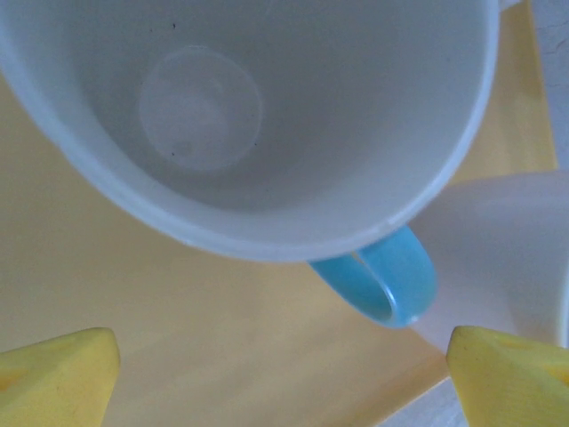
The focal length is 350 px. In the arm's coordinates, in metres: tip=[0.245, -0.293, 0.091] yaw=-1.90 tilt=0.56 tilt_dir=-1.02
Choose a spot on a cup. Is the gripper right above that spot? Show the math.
Cup: pixel (261, 129)
Where the gripper would land: (224, 289)
Gap right in the picture ≈ 0.014 m
Gap up in the picture ≈ 0.069 m
Picture right, in the arm's axes = (cos(yaw), sin(yaw)) = (cos(-1.90), sin(-1.90)) = (-0.323, -0.946)
Picture up, in the arm's axes = (-sin(yaw), cos(yaw)) = (0.946, -0.323)
Move = gap right * picture right + gap up * picture up = 0.014 * (-0.323, -0.946) + 0.069 * (0.946, -0.323) = (0.061, -0.036) m
Target = tip + move = (0.245, -0.293) + (0.061, -0.036) = (0.306, -0.329) m
Length of the move = sqrt(0.061^2 + (-0.036)^2) = 0.071 m
Lined up (within 0.02 m)? 0.071 >= 0.02, so no
